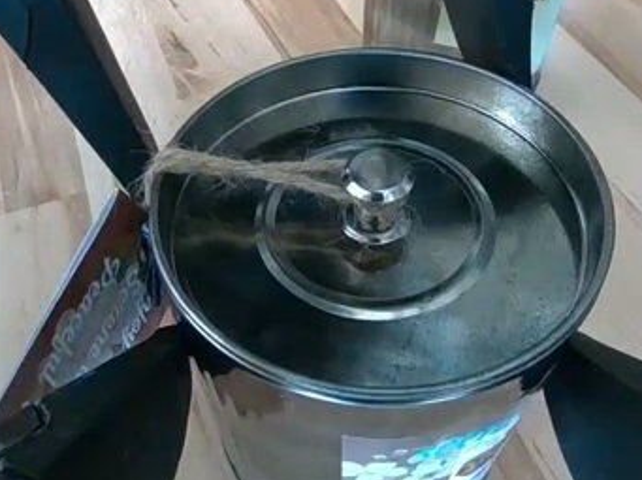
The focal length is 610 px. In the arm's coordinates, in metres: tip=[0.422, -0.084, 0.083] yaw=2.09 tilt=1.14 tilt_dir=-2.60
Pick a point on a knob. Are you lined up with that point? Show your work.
Knob: at (369, 192)
Where the gripper would land if lowered straight down: (370, 369)
Error right in the picture ≈ 0.000 m
Error up in the picture ≈ 0.012 m
Picture right, in the arm's axes = (cos(yaw), sin(yaw)) = (cos(2.09), sin(2.09)) = (-0.496, 0.868)
Picture up, in the arm's axes = (-sin(yaw), cos(yaw)) = (-0.868, -0.496)
Move = error right × picture right + error up × picture up = 0.000 × (-0.496, 0.868) + 0.012 × (-0.868, -0.496) = (-0.010, -0.006) m
New position = tip + move = (0.422, -0.084) + (-0.010, -0.006) = (0.412, -0.090) m
Length of the move = √((-0.010)² + (-0.006)²) = 0.012 m
Lined up (within 0.02 m)? 0.012 < 0.02, so yes
